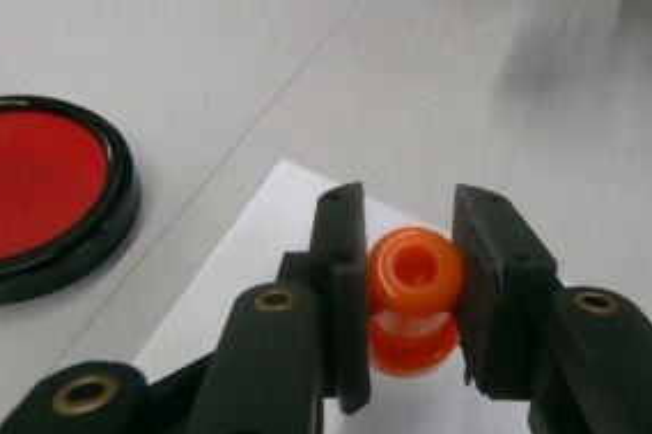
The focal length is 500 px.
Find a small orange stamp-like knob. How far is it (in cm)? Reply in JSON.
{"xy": [416, 272], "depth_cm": 10.2}
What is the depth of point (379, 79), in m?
0.202
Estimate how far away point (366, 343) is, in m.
0.081
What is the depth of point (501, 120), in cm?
20.0
